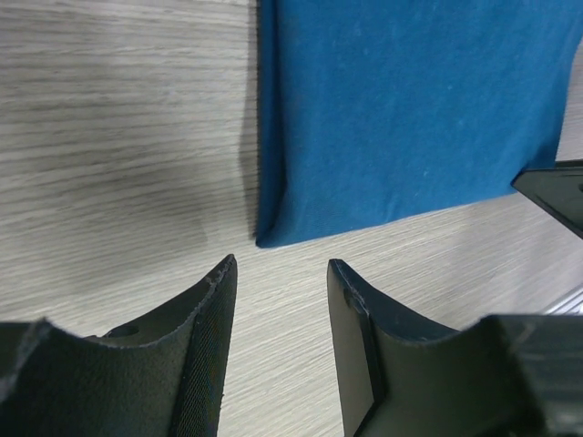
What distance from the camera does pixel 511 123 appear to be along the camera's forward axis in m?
0.222

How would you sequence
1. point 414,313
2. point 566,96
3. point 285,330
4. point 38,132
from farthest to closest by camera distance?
point 566,96 → point 285,330 → point 38,132 → point 414,313

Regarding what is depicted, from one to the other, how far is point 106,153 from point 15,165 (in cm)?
2.6

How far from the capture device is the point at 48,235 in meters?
0.123

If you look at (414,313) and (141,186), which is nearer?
(414,313)

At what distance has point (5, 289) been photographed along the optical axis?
12.3 cm

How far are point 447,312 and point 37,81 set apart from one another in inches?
13.49

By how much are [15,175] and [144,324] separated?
73mm

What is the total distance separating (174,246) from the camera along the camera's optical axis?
151 mm

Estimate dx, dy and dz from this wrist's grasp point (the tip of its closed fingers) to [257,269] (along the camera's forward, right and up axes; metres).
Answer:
(0.032, -0.014, -0.007)

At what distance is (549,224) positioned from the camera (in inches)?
15.07

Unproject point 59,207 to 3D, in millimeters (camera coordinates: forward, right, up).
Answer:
(121, -80, 5)

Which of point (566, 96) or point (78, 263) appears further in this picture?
point (566, 96)

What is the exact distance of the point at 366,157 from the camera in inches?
6.85

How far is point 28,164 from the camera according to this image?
0.111 meters

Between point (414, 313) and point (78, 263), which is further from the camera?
point (78, 263)

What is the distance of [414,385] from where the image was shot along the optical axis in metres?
0.055

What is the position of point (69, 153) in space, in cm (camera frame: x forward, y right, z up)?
(11.6, -7.3, 2.2)

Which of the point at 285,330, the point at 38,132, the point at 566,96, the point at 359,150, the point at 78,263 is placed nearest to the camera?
the point at 38,132

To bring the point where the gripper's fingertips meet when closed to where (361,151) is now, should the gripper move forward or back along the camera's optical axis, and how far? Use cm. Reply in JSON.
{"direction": "forward", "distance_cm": 2.2}

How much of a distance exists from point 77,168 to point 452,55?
176mm

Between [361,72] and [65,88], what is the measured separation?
0.368 ft

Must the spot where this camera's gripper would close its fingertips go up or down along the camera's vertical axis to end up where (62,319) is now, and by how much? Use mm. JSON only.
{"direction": "down", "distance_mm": 20}

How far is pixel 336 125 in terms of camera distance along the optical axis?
0.516 feet

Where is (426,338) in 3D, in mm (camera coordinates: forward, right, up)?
(66, 25, -22)

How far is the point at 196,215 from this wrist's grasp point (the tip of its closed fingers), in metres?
0.042

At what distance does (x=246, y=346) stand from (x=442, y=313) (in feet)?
0.677
